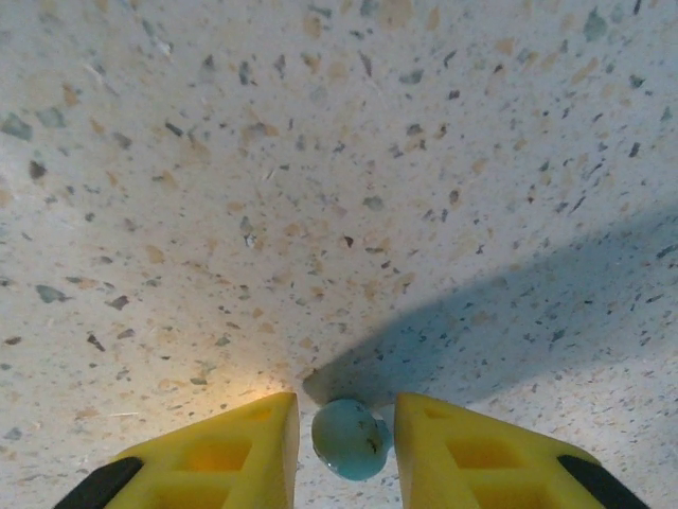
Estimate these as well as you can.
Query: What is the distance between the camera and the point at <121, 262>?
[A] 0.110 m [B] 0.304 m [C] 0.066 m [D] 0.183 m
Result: C
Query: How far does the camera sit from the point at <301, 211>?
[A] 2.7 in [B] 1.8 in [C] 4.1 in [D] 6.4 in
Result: A
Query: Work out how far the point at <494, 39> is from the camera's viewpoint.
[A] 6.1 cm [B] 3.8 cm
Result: A
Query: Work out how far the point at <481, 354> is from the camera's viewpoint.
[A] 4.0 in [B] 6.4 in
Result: A
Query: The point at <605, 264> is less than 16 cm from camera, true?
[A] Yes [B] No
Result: A
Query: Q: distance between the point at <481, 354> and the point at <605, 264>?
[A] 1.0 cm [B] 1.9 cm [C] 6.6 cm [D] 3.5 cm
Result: D
